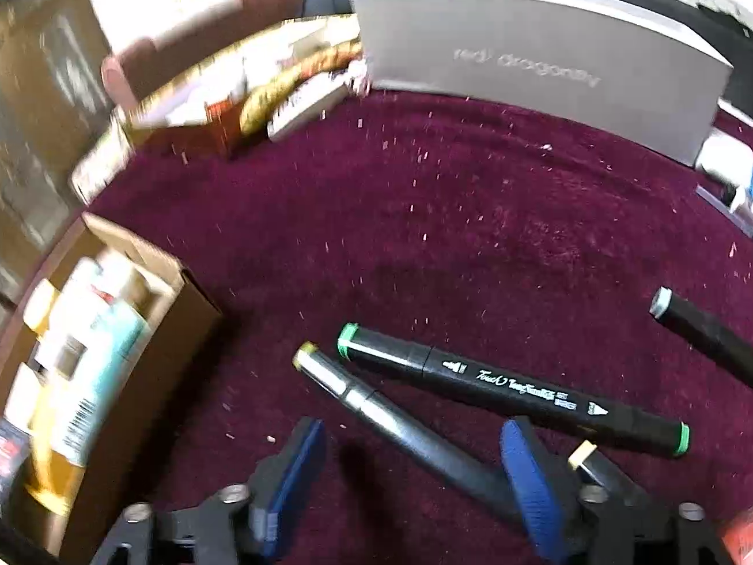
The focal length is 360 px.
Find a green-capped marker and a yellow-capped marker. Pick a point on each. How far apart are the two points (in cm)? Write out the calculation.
Green-capped marker: pixel (510, 397), depth ~ 12.1 cm
Yellow-capped marker: pixel (371, 406), depth ~ 12.5 cm
Offset across the image ~ 4.9 cm
Depth offset = 12.5 - 12.1 = 0.4 cm
Straight-line distance = sqrt(offset across the image**2 + depth offset**2) = sqrt(4.9**2 + 0.4**2) = 4.9 cm
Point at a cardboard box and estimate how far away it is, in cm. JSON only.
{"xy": [159, 360], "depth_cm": 13.3}
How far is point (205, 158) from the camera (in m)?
0.249
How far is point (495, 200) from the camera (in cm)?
18.2
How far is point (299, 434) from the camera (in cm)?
10.0
